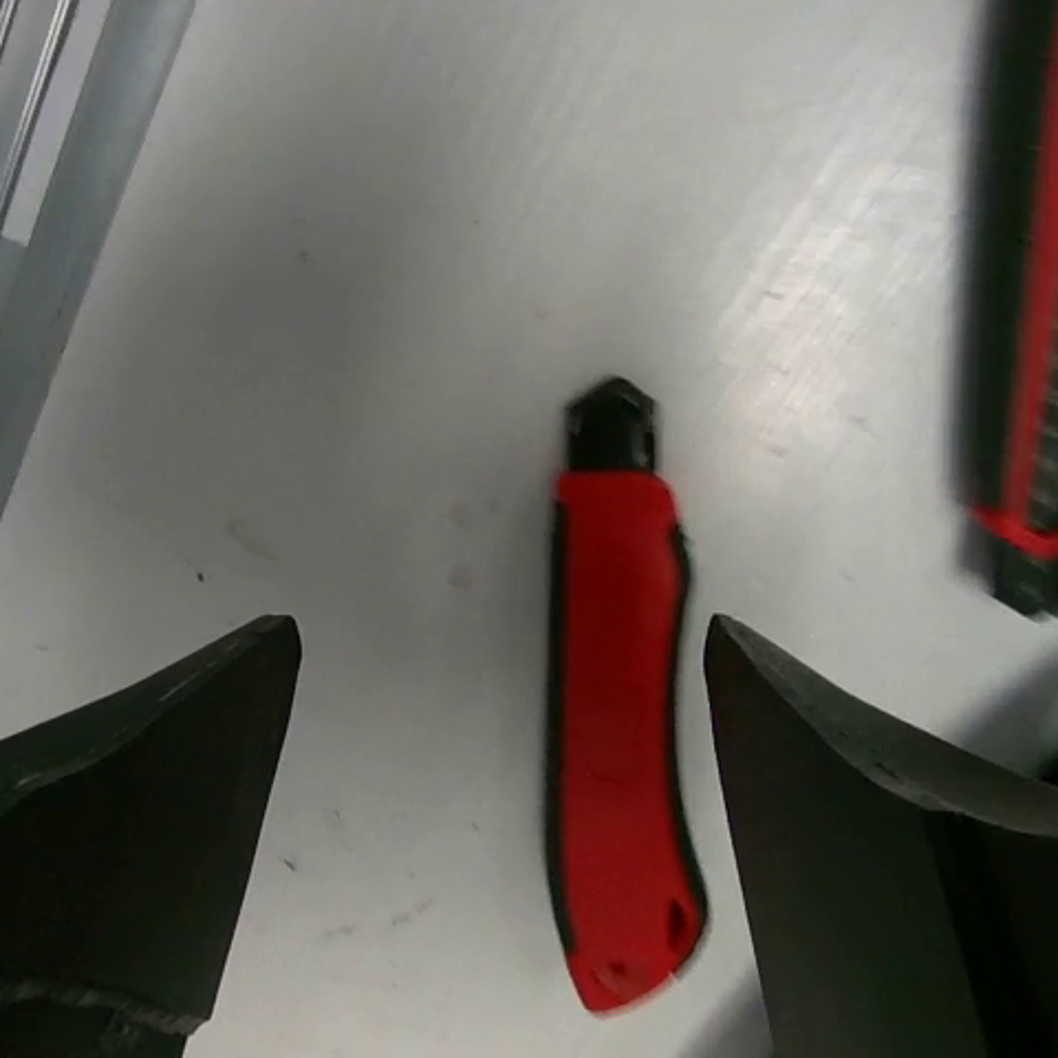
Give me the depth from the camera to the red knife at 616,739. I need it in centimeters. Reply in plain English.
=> From the lens, the red knife at 616,739 is about 20.1 centimeters away.
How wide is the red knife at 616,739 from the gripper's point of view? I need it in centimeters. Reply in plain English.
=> The red knife at 616,739 is approximately 3.0 centimeters in width.
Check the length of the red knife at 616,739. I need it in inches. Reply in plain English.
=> At its longest, the red knife at 616,739 measures roughly 6.1 inches.
